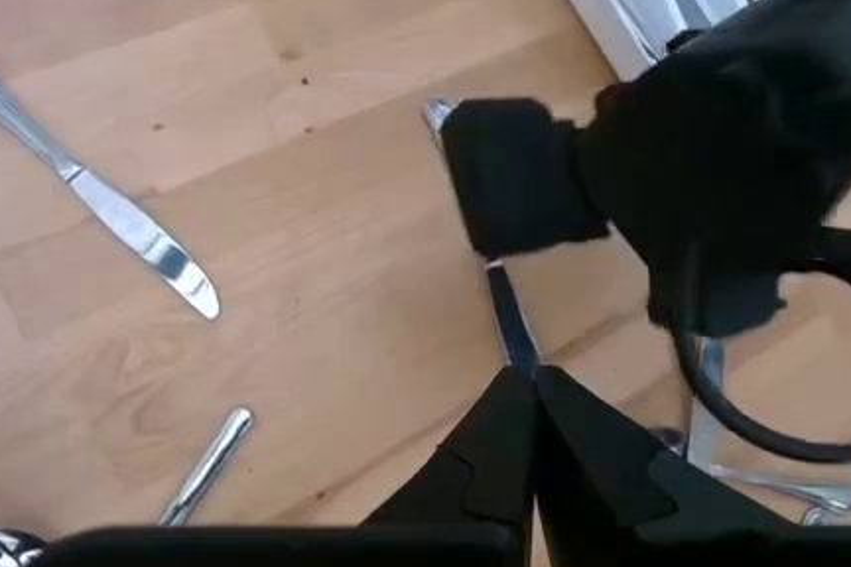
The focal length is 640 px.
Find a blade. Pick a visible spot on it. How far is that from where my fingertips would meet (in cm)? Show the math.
Where the fingertips would meet: pixel (523, 398), depth ≈ 11.0 cm
Blade: pixel (119, 213), depth ≈ 34.9 cm
Forward = object depth − fingertip depth = 34.9 − 11.0 = 23.9 cm
Right of the fingertips ≈ -20.0 cm
Down from the fingertips ≈ -6.0 cm
Distance = √(forward² + right² + down²) = √(23.9² + (-20.0)² + (-6.0)²) = 31.7 cm
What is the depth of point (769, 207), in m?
0.154
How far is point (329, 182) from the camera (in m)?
0.382
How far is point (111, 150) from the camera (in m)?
0.357
